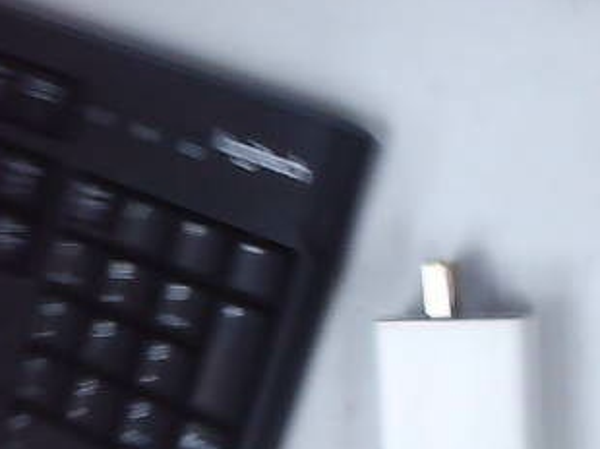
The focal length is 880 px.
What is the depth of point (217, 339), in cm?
26.0
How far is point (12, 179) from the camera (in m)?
0.273
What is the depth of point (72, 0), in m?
0.288
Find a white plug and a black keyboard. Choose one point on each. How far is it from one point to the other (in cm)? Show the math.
White plug: pixel (453, 374), depth: about 23.4 cm
Black keyboard: pixel (72, 239), depth: about 27.0 cm
Offset in the image plane: about 12.1 cm
Depth offset = 27.0 - 23.4 = 3.6 cm
Distance = sqrt(offset in the image plane^2 + depth offset^2) = sqrt(12.1^2 + 3.6^2) = 12.6 cm
